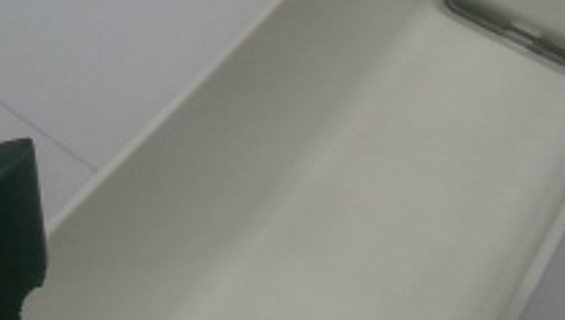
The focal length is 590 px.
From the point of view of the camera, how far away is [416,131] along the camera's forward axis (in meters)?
0.251

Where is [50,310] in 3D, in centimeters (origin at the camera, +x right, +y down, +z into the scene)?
(-6.2, 4.0, 15.7)

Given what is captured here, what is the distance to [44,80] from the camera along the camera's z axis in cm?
28.5

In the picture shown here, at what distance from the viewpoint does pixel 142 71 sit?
11.17 inches

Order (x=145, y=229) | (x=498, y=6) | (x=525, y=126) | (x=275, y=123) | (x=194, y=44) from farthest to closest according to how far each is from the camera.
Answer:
(x=194, y=44) → (x=498, y=6) → (x=525, y=126) → (x=275, y=123) → (x=145, y=229)

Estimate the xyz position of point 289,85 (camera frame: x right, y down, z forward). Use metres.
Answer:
(0.002, -0.027, 0.211)

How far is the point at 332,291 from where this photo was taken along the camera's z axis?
22.1 centimetres

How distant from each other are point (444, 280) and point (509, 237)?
31 mm

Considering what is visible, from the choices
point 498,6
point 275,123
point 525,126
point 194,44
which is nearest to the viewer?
point 275,123

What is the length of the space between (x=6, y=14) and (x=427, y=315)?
0.854 ft

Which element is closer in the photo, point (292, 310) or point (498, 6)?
point (292, 310)

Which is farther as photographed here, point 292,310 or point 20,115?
point 20,115

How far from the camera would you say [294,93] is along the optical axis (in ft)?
0.715

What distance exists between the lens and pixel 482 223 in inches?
9.05

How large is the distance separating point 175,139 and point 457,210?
12.3 centimetres

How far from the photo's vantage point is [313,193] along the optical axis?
240mm

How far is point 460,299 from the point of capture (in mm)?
217

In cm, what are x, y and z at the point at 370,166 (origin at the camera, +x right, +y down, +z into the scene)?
(3.6, 0.3, 24.4)

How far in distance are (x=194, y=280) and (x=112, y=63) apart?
126mm

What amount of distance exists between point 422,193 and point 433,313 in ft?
0.154

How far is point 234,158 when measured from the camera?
20.5 cm

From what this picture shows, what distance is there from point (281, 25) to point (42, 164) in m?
0.140

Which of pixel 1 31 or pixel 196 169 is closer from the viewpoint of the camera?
pixel 196 169
